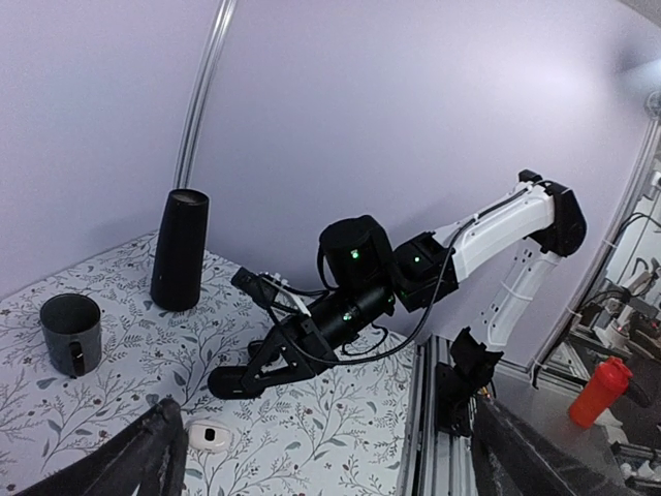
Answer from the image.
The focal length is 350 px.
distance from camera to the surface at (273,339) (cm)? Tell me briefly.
Looking through the camera, the surface at (273,339) is about 36.4 centimeters away.

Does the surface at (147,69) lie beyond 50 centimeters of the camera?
yep

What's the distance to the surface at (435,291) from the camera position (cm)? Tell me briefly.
In this image, the depth of the surface at (435,291) is roughly 38.8 centimeters.

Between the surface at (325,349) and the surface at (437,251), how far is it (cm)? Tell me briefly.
The surface at (325,349) lies at a distance from the surface at (437,251) of about 17.7 centimeters.

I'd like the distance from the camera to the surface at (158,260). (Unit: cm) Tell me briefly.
The camera is separated from the surface at (158,260) by 57.0 centimeters.

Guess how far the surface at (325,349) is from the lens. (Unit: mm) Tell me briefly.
Seen from the camera, the surface at (325,349) lies at a depth of 356 millimeters.

